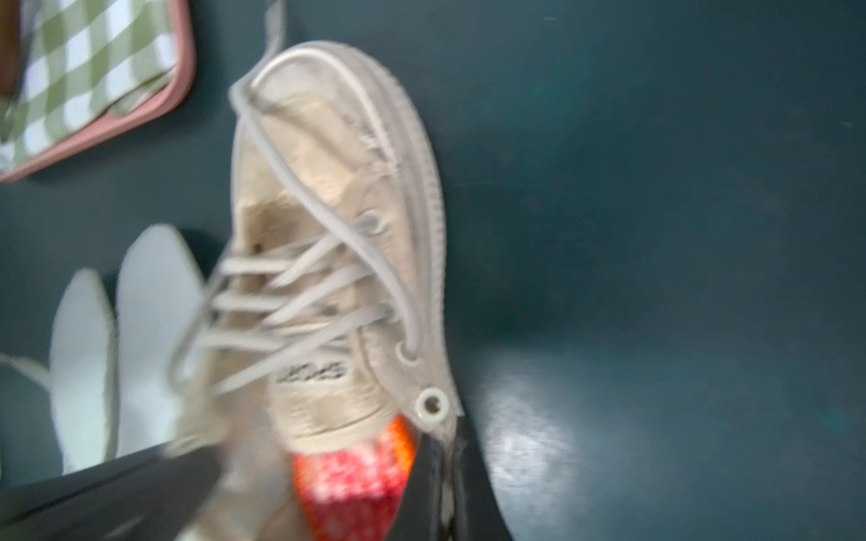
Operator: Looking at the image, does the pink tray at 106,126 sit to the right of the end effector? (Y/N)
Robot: N
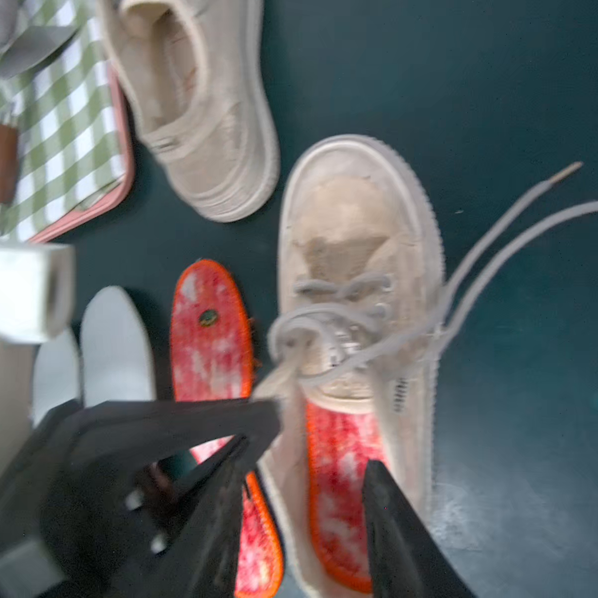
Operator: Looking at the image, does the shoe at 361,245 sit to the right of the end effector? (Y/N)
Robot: Y
